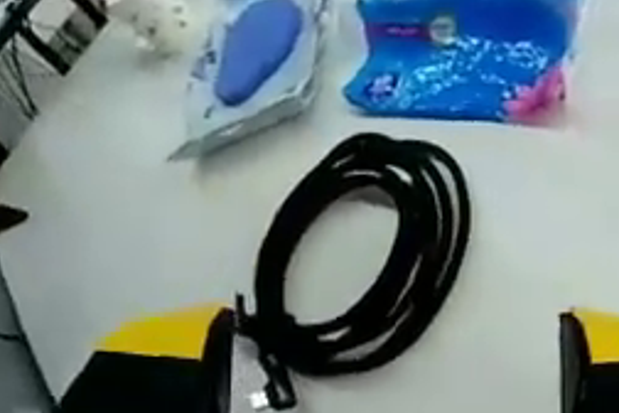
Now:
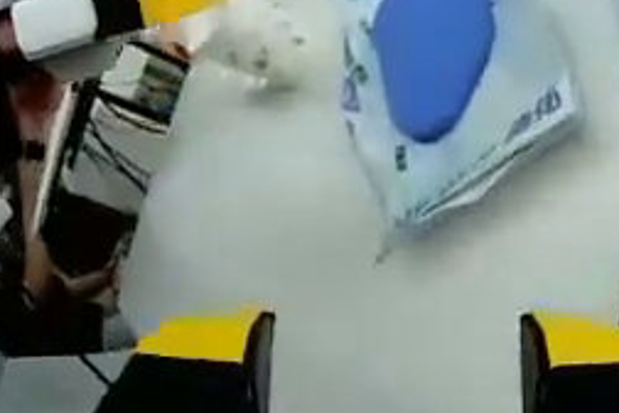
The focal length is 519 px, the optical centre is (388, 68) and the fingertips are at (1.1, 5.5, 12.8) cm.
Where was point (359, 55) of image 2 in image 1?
[216, 44]
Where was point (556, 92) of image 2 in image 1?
[298, 85]
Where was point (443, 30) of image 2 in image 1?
[265, 39]
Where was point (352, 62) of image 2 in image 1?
[209, 47]
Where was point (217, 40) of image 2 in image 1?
[127, 1]
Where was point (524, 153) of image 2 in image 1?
[266, 114]
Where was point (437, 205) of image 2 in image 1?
[214, 137]
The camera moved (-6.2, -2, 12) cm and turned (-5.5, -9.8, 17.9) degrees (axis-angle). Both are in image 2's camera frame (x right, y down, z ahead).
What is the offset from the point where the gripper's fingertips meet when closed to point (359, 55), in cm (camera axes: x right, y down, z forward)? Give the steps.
Same point in image 1: (216, 44)
Lens distortion: too large to triangulate
Estimated depth ≈ 31.1 cm
Right of the camera = (x − centre x) × depth ÷ focal length = (359 − 388) × 31.1 ÷ 519 = -1.7 cm
Down from the camera = (y − centre y) × depth ÷ focal length = (55 − 68) × 31.1 ÷ 519 = -0.8 cm
Offset = (right, down, depth) − fingertips = (-1.7, -0.8, 31.1) − (1.1, 5.5, 12.8) = (-2.8, -6.3, 18.3) cm
If I closed now, would that point be between the fingertips? no
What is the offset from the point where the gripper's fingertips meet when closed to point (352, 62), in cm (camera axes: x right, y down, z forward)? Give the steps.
Same point in image 1: (209, 47)
Lens distortion: too large to triangulate
Estimated depth ≈ 31.7 cm
Right of the camera = (x − centre x) × depth ÷ focal length = (352 − 388) × 31.7 ÷ 519 = -2.2 cm
Down from the camera = (y − centre y) × depth ÷ focal length = (62 − 68) × 31.7 ÷ 519 = -0.4 cm
Offset = (right, down, depth) − fingertips = (-2.2, -0.4, 31.7) − (1.1, 5.5, 12.8) = (-3.3, -5.9, 18.9) cm
If I closed now, would that point be between the fingertips? no
